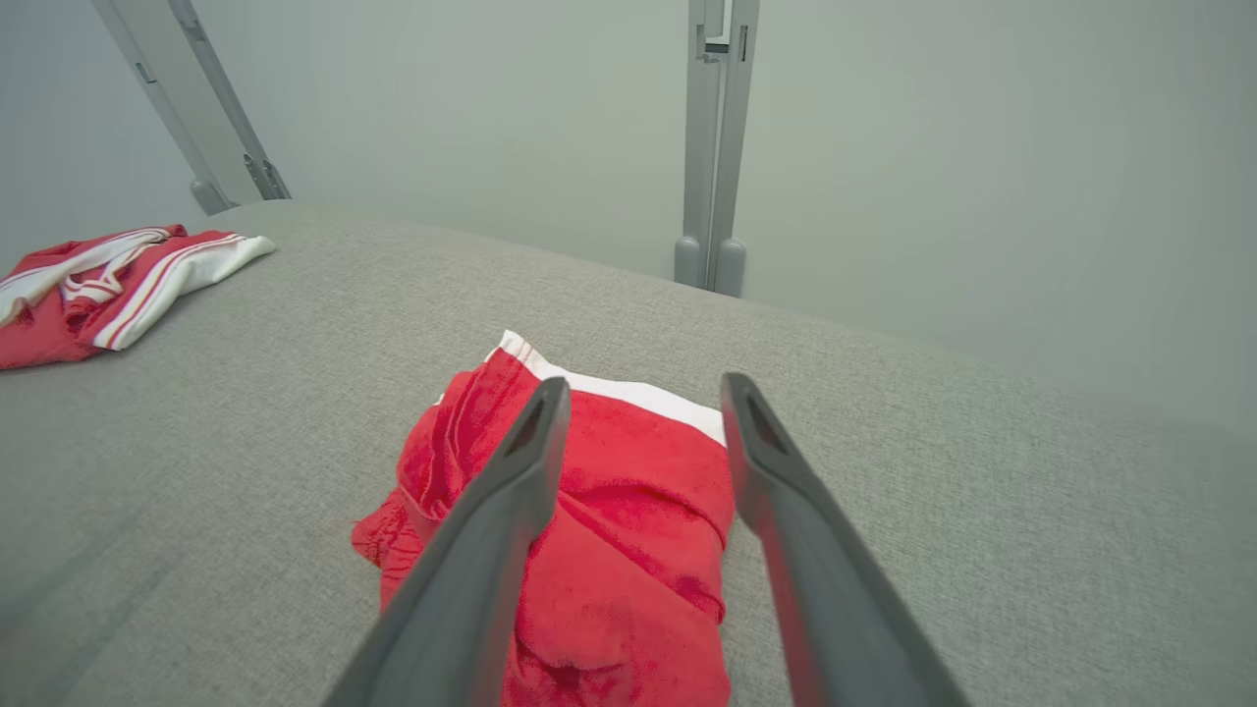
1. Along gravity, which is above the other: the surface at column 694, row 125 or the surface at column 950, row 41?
the surface at column 950, row 41
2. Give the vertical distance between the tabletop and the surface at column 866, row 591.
170mm
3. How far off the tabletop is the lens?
237mm
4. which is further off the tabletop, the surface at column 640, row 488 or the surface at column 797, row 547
the surface at column 797, row 547
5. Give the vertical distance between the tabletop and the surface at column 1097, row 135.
73mm
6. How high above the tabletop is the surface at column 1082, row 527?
0mm
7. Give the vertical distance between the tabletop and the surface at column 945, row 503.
0mm
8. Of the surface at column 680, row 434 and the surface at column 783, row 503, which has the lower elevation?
the surface at column 680, row 434
